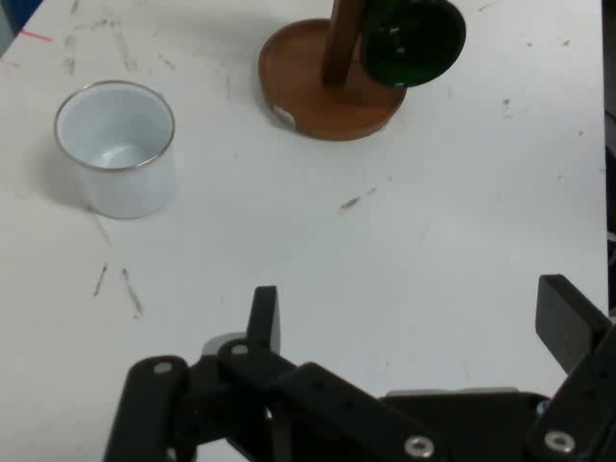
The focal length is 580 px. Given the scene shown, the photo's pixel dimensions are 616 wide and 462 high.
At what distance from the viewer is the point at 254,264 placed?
19.00 inches

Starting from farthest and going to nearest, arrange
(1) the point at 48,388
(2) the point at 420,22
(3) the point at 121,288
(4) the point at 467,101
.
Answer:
(4) the point at 467,101 > (2) the point at 420,22 > (3) the point at 121,288 > (1) the point at 48,388

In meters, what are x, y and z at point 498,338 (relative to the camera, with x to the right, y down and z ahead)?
(0.155, 0.088, 0.481)

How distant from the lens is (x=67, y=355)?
16.82 inches

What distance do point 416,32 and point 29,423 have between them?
433mm

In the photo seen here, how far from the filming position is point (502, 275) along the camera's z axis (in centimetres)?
51.0

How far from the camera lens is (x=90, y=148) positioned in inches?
18.99

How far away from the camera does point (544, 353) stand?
479 millimetres

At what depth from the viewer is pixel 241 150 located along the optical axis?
0.534 m

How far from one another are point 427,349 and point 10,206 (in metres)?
0.354

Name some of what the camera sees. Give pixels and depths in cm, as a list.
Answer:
- white mug (116,148): 50.4 cm
- dark green mug (412,39): 52.5 cm

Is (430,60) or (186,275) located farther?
(430,60)

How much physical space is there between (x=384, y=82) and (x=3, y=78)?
0.343m

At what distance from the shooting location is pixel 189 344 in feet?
1.453

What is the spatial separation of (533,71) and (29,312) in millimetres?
542

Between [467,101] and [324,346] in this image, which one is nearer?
[324,346]

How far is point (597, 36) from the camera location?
678 millimetres

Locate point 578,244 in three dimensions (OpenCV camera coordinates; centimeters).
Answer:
(24.5, 1.2, 53.6)
